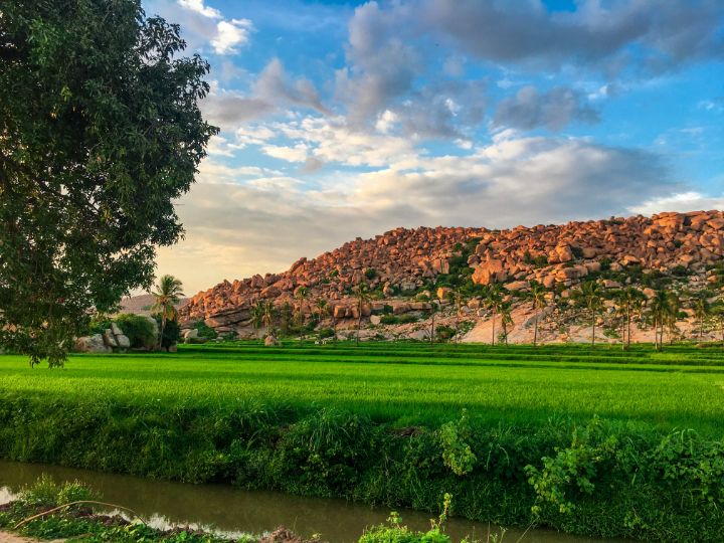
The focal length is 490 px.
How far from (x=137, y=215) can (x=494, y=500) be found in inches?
404

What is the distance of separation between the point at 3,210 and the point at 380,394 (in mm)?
13380

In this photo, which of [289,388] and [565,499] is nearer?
[565,499]

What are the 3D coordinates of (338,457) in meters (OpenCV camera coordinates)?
(-0.59, 4.67, 12.34)

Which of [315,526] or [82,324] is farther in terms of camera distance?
[82,324]

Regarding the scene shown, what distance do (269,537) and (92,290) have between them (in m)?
7.99

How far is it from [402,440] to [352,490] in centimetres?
169

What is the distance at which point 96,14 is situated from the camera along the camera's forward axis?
1065cm

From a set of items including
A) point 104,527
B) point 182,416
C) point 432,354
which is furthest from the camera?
point 432,354

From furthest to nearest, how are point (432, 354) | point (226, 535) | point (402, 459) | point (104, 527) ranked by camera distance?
point (432, 354) → point (402, 459) → point (226, 535) → point (104, 527)

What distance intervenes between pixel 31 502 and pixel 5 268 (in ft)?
15.0

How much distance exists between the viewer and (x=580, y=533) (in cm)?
1020

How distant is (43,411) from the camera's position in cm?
1577

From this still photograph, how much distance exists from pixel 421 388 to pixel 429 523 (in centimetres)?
1069

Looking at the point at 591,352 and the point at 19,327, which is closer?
the point at 19,327

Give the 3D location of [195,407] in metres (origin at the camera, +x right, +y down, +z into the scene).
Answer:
(-5.03, 4.12, 14.83)

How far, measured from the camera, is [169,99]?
478 inches

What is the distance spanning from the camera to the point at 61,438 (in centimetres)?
1483

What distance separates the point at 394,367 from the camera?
3744 centimetres

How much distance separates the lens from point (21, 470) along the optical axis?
14.2 metres

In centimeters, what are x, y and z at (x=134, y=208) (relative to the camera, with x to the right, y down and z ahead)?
(-511, -141, 1101)

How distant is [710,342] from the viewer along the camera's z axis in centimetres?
7288

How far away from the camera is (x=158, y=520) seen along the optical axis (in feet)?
36.1
